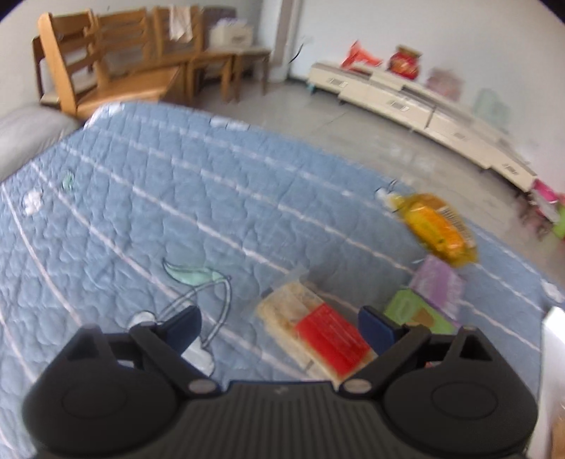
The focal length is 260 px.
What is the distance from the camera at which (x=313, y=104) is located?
1907 millimetres

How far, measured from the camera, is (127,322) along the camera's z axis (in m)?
0.147

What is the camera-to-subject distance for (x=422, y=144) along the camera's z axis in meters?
1.769

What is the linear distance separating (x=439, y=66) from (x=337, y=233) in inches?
92.06

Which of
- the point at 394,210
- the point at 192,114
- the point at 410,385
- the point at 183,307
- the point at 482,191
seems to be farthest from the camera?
the point at 482,191

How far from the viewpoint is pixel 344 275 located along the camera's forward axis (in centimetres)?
19.7

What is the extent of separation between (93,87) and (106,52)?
52.3cm

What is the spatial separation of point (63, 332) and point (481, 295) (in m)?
0.352

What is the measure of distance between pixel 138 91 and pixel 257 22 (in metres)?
1.986

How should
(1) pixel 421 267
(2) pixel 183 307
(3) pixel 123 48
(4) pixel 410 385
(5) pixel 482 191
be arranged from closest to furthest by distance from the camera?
(4) pixel 410 385
(2) pixel 183 307
(1) pixel 421 267
(3) pixel 123 48
(5) pixel 482 191

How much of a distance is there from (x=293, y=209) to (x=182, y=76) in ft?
5.002

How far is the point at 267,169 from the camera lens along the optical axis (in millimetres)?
279

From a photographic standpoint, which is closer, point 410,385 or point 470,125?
point 410,385

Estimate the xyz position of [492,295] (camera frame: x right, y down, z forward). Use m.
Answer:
(0.215, 0.049, 0.199)

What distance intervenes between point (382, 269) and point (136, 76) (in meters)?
1.158

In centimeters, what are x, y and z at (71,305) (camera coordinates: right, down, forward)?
(-15.3, 4.2, 14.3)

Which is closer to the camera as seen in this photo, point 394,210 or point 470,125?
point 394,210

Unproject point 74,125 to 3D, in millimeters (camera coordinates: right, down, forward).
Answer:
(-577, -341, 506)

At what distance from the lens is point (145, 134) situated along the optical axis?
0.312 metres

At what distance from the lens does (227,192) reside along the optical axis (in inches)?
9.59

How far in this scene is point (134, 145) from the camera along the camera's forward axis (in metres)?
0.291

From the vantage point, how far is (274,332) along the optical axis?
0.494 feet
